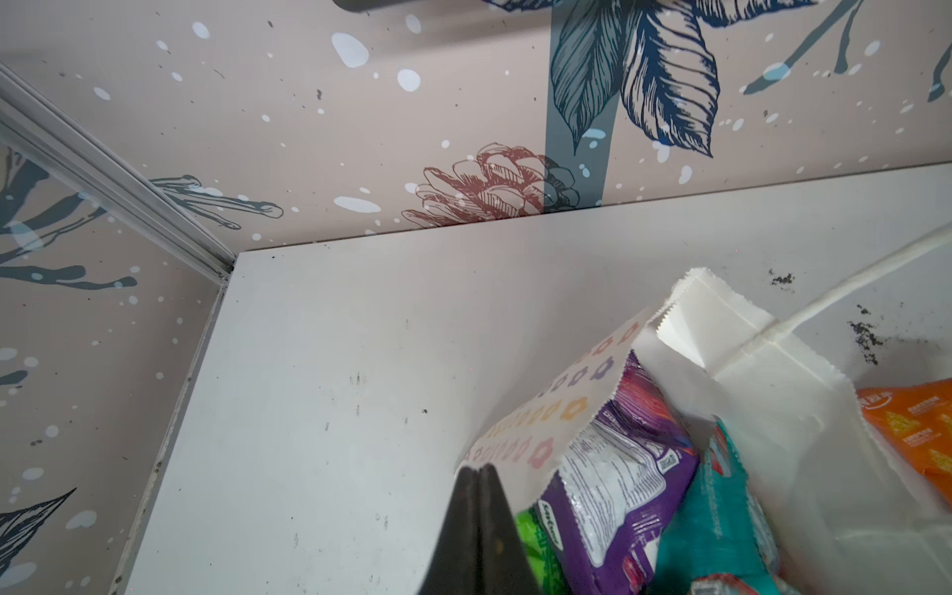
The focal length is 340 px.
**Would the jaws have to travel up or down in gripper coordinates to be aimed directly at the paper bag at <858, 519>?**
In gripper coordinates, pointing straight at the paper bag at <858, 519> requires the gripper to move down.

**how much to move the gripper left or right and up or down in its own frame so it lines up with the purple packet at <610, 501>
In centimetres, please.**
To center the purple packet at <610, 501> on the tool axis, the gripper moves 7.0 centimetres to the right and 7.6 centimetres down.

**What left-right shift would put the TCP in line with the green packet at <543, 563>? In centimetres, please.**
3.7 centimetres to the right to line up with the green packet at <543, 563>.

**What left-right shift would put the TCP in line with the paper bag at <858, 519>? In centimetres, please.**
16.2 centimetres to the right to line up with the paper bag at <858, 519>.

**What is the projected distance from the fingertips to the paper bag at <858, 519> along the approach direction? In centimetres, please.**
About 2.2 centimetres along the axis.

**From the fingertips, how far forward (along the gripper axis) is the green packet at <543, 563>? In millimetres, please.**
The green packet at <543, 563> is 32 millimetres ahead.

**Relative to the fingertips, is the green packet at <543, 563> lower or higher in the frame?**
In the frame, the green packet at <543, 563> appears lower than the fingertips.

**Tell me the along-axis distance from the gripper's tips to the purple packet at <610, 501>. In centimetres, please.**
Something like 4.4 centimetres.

